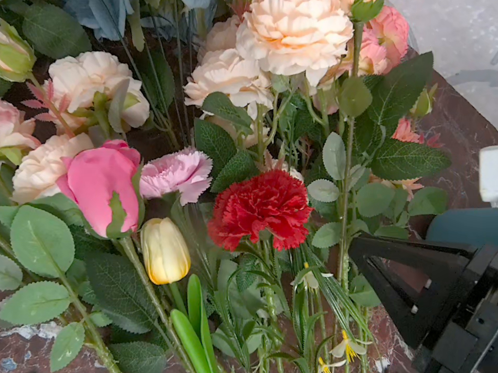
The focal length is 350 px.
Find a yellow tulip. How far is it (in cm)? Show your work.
Location: (165, 249)
Opposite edges: (159, 219), (172, 283)
Size in the image = sqrt((172 - 159)^2 + (283 - 219)^2) = 65 px
Actual size ≈ 4.2 cm
Depth = focal length * actual size / size in the image = 350 * 4.2 / 65 = 22.6 cm
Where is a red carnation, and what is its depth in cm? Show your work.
Location: (261, 212)
Opposite edges: (213, 210), (312, 208)
Size in the image = sqrt((312 - 213)^2 + (210 - 208)^2) = 99 px
Actual size ≈ 6.5 cm
Depth = focal length * actual size / size in the image = 350 * 6.5 / 99 = 23.0 cm
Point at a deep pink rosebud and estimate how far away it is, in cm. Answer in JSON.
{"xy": [101, 189], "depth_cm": 22.1}
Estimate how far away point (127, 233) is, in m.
0.231
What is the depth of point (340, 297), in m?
0.309
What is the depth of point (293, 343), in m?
0.350
